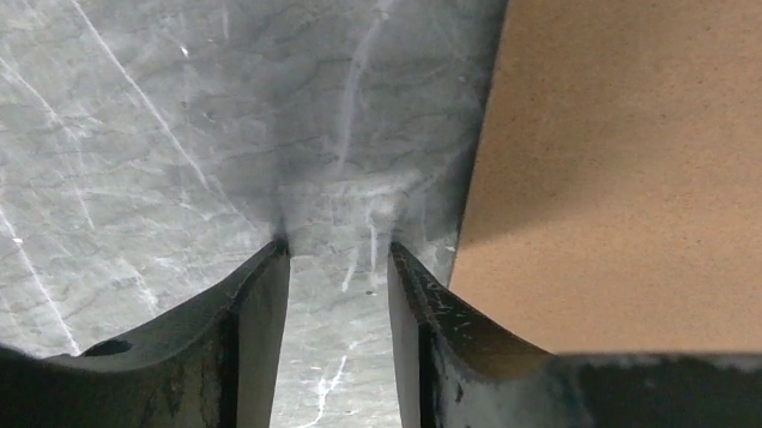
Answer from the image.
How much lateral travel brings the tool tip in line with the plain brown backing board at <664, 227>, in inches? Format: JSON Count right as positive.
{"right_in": 3.5}
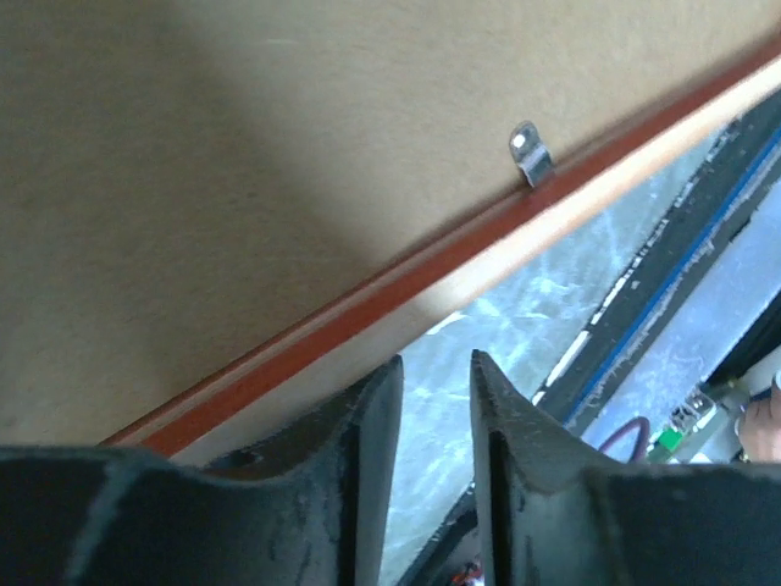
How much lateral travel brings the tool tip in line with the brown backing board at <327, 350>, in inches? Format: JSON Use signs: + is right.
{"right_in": -0.8}
